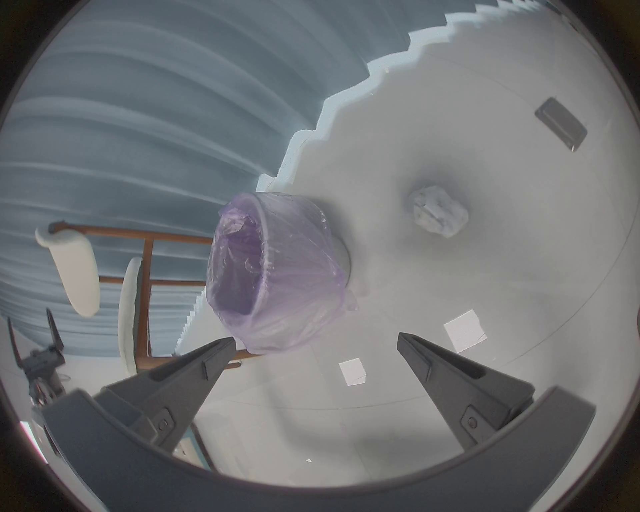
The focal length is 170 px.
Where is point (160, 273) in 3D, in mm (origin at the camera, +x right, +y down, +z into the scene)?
(-774, 87, 654)

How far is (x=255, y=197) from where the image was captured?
0.23m

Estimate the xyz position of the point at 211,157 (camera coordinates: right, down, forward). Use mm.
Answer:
(-370, -339, 481)

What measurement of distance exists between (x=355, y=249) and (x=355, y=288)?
90 millimetres

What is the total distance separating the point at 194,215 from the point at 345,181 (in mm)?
595

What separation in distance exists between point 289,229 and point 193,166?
1.675 ft

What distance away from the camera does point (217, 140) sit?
382 millimetres

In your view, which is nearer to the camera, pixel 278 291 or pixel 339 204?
pixel 278 291

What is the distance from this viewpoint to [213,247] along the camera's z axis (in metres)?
0.32

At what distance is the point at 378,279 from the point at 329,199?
0.811ft

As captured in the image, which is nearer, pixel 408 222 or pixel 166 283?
pixel 408 222

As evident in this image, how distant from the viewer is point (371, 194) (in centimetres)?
37.2

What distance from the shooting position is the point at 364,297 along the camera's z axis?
36.0 cm

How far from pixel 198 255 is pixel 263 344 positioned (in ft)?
2.39

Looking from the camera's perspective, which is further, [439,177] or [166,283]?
[166,283]

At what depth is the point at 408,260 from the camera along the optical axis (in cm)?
30.6

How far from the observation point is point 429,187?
0.27m

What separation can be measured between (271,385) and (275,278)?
0.58 m

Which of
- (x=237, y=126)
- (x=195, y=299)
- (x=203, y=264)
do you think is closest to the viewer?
(x=237, y=126)

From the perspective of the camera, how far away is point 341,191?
0.43 metres

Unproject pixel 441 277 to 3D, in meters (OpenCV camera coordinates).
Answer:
(0.215, 0.038, 0.262)

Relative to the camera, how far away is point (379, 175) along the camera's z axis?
36.0 cm

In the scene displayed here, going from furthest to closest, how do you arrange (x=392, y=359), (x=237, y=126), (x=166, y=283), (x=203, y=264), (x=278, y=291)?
(x=203, y=264), (x=166, y=283), (x=237, y=126), (x=392, y=359), (x=278, y=291)
